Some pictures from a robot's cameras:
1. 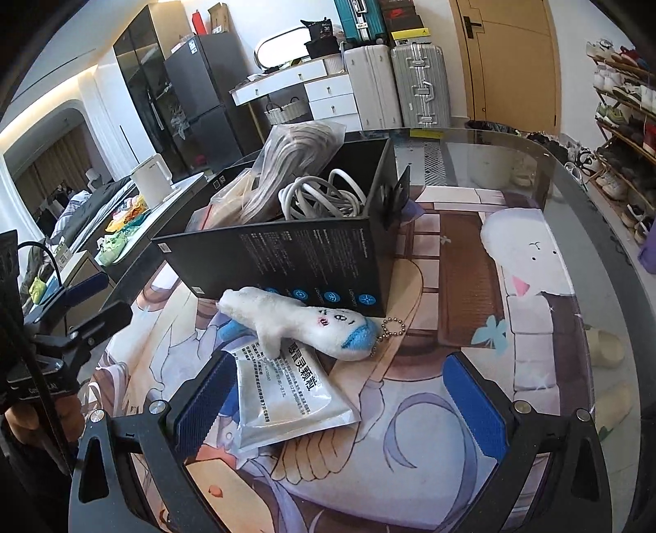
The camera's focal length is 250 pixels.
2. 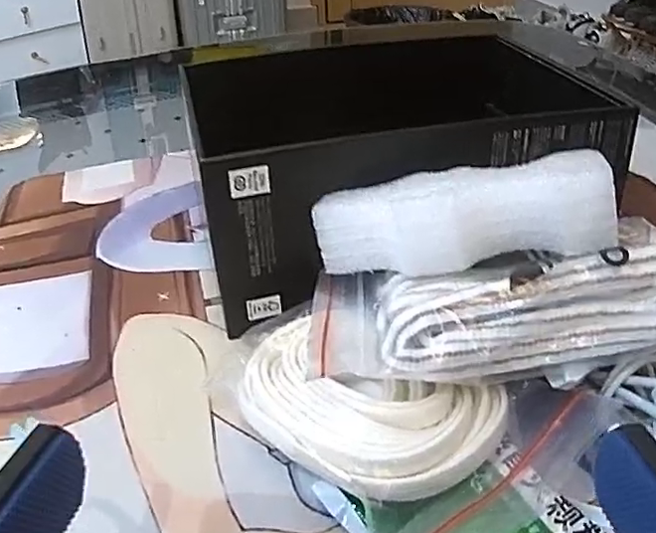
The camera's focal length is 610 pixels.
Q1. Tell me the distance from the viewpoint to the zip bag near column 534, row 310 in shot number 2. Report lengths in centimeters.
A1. 15.4 cm

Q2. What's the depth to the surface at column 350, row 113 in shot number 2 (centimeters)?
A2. 31.3 cm

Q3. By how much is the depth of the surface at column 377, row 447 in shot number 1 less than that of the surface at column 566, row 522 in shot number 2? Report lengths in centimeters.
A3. 3.2 cm

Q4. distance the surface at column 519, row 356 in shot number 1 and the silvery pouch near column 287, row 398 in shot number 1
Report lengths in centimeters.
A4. 13.4 cm

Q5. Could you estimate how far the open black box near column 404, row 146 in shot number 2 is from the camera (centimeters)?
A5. 20.2 cm

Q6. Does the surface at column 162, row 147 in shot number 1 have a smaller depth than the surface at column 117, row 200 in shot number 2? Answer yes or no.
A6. no

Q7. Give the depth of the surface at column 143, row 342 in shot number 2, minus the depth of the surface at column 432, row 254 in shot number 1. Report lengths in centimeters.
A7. 4.4 cm

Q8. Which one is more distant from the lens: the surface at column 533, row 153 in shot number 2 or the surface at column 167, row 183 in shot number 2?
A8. the surface at column 167, row 183 in shot number 2

